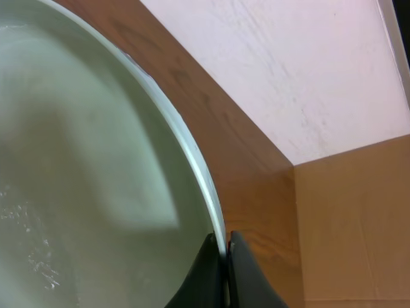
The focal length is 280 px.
From where this photo was taken, how far away is the mint-blue plate at pixel (48, 154)? Give it in centimeters. Reply in plain English. Answer: The camera is 12.5 centimetres from the mint-blue plate at pixel (48, 154).
Does the surface at (131, 222) lie beyond 25 centimetres of the camera? (yes/no) Answer: no
Estimate the distance from the camera to the surface at (289, 250). Give it in centimeters. Reply in plain English. Answer: It's roughly 71.9 centimetres from the lens.
I'm trying to figure out if the surface at (359, 112) or the surface at (148, 55) is closer to the camera. Which? Reply in plain English. Answer: The closer one is the surface at (148, 55).
